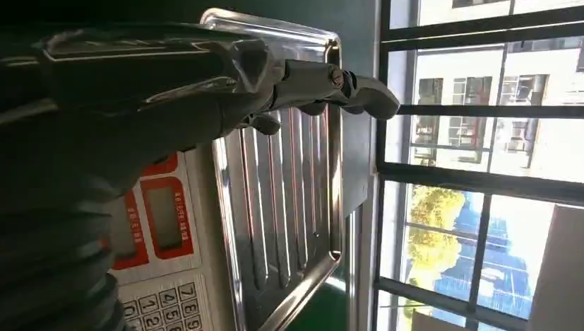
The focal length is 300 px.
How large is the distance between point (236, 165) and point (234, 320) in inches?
5.96

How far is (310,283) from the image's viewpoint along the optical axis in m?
0.436

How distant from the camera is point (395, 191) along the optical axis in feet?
7.851

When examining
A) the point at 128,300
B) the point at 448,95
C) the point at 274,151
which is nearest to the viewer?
the point at 128,300

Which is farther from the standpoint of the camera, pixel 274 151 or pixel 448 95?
pixel 448 95

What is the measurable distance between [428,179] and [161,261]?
7.331 feet

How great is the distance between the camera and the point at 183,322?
27.5 centimetres

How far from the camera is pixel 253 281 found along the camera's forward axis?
0.329 m

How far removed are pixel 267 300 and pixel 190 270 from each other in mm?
126

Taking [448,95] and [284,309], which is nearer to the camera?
[284,309]

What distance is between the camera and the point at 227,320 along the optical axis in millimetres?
299

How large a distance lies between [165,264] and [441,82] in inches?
92.44

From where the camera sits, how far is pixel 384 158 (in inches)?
93.67

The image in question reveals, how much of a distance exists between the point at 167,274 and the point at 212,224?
0.182 feet

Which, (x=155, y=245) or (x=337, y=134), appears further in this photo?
(x=337, y=134)

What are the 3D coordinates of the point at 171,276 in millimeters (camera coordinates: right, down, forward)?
(-103, 95, 260)

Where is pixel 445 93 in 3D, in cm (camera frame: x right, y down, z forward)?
(111.2, -52.4, 215.2)

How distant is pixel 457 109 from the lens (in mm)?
2117

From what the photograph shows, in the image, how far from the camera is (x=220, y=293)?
11.36 inches

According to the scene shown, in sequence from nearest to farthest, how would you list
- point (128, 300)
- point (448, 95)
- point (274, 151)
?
1. point (128, 300)
2. point (274, 151)
3. point (448, 95)

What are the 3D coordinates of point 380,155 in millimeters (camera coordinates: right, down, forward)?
(697, -76, 2376)

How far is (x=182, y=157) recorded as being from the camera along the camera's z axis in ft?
0.803

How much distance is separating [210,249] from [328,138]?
0.773ft
